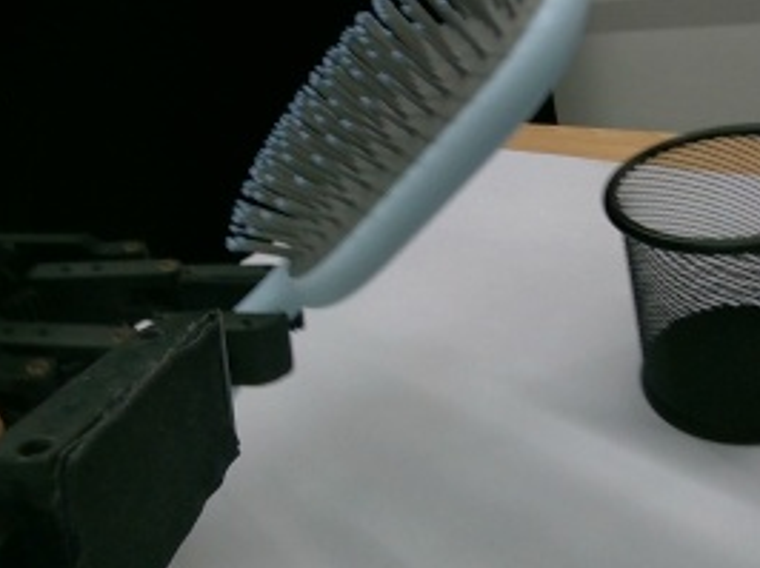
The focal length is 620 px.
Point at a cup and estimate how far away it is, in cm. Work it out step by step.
Pixel: (735, 201)
Opposite edges: (688, 432), (754, 125)
Size in pixels = sqrt((754 - 688)^2 + (432 - 125)^2) = 314 px
Actual size: about 12.5 cm
Distance from the camera = focal length * actual size / size in pixels = 620 * 12.5 / 314 = 24.7 cm
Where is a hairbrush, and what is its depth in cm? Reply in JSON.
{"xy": [441, 69], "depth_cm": 15.0}
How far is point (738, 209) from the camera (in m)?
0.251
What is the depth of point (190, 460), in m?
0.079
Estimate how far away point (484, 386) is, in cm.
31.3
